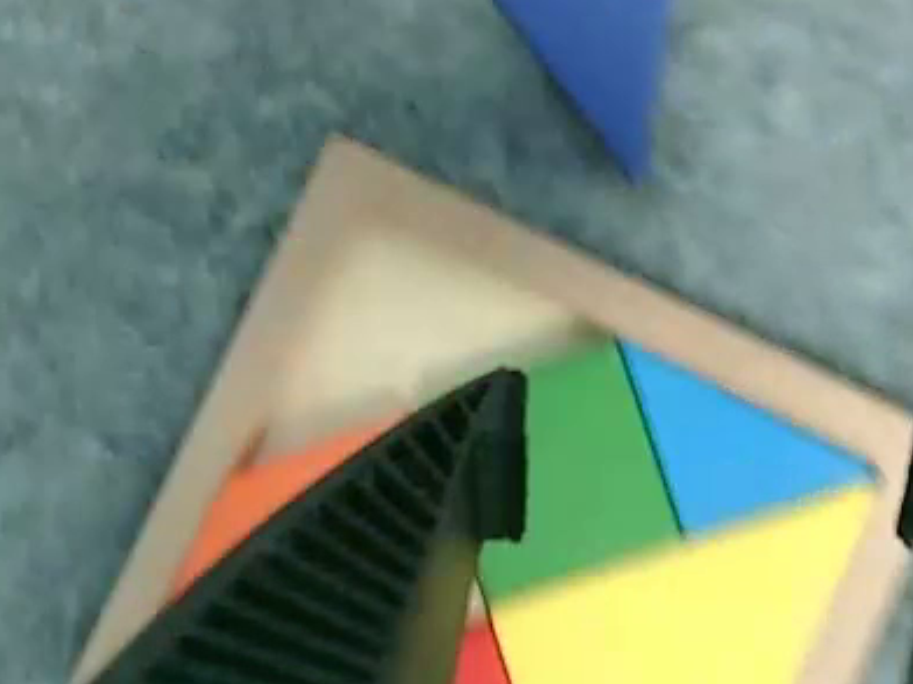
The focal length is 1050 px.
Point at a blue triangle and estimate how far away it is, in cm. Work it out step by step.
Pixel: (736, 461)
Opposite edges: (686, 530), (749, 405)
Size in pixels = sqrt((749 - 686)**2 + (530 - 405)**2) = 140 px
True size ~ 2.3 cm
Depth = focal length * true size / size in pixels = 1050 * 2.3 / 140 = 17.2 cm
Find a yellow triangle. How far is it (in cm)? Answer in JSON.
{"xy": [664, 657], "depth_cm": 17.5}
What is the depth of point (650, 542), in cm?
17.7
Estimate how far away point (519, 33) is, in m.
0.192
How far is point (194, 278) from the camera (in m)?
0.202
